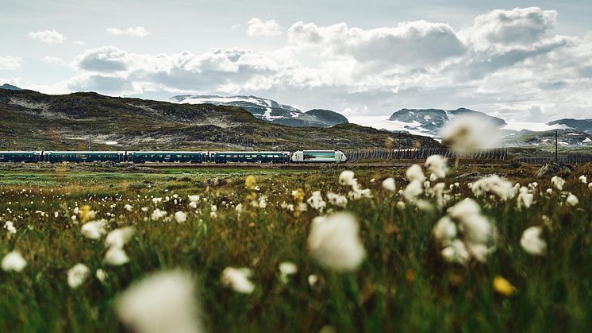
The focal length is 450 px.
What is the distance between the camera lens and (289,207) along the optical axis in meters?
6.29

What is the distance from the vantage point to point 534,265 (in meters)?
3.01

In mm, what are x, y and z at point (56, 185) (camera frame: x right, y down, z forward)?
(-18637, 1484, 35375)

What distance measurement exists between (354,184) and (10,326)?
141 inches

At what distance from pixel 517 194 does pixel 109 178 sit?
4831 centimetres

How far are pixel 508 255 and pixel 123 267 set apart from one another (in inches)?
111

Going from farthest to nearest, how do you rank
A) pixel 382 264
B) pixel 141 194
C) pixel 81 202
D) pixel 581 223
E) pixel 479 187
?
pixel 141 194 > pixel 81 202 > pixel 479 187 > pixel 581 223 > pixel 382 264

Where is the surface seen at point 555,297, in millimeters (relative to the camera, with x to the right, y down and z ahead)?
(1469, 742, 2574)

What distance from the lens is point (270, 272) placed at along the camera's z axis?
3.12 meters

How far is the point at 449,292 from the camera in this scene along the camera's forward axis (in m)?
2.71

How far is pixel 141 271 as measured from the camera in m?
3.45

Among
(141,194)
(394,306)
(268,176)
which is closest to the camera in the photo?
(394,306)

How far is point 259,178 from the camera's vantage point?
4106cm

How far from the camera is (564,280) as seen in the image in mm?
2613

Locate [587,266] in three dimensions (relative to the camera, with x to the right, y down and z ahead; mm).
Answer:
(1913, 656, 2979)

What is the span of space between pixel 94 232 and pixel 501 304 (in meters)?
3.15

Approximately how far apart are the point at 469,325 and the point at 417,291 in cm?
35

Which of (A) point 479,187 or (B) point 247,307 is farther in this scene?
(A) point 479,187

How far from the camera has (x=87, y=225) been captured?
395 cm

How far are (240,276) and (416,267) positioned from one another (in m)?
1.09

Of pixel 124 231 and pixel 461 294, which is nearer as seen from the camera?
pixel 461 294

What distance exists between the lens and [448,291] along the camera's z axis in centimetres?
272
